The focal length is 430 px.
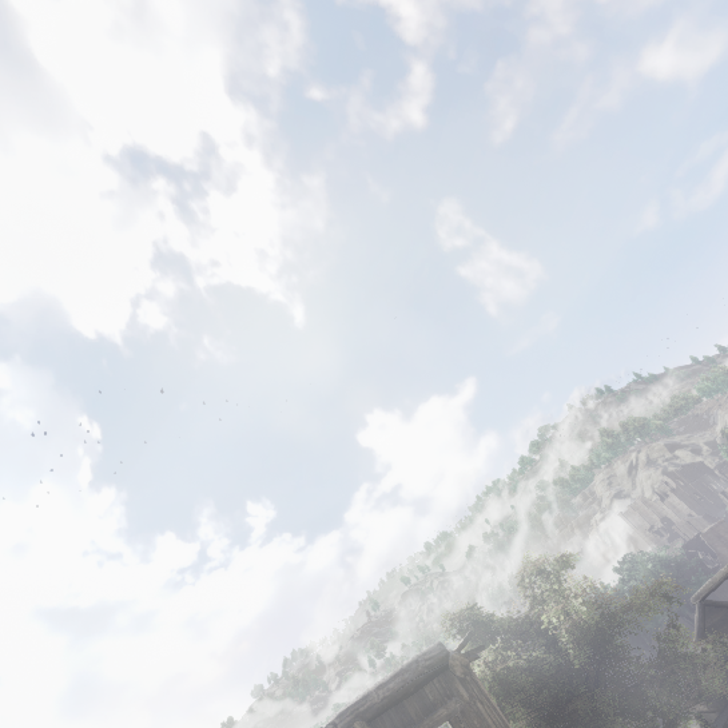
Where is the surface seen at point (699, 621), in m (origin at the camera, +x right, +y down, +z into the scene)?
(18.13, 14.21, 23.34)

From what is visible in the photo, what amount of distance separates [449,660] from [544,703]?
1144cm

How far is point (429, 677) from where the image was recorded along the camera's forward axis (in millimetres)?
8180

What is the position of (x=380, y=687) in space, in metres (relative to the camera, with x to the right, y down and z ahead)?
(0.29, 6.46, 8.12)

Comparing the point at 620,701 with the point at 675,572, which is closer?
the point at 620,701

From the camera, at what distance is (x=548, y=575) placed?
21712 millimetres

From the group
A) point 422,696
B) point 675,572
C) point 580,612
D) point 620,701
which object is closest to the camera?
point 422,696

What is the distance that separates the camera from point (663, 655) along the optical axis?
63.4 feet

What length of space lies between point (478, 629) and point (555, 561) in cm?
554

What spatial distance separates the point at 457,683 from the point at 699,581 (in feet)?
222

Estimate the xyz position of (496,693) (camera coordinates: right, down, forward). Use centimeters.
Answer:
(539, 1372, 1711)

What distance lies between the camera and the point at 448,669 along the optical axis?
327 inches

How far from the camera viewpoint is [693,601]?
24386 millimetres

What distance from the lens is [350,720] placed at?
7.71m

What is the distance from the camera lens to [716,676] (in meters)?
16.5

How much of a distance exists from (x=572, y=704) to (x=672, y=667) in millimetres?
4969

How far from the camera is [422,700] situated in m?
7.97

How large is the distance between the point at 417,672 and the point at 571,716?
14.0m

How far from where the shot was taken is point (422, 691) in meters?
8.08

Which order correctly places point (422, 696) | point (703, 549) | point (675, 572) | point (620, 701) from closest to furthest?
point (422, 696) < point (620, 701) < point (675, 572) < point (703, 549)

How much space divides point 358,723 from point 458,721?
1872mm

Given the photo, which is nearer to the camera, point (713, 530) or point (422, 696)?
point (422, 696)
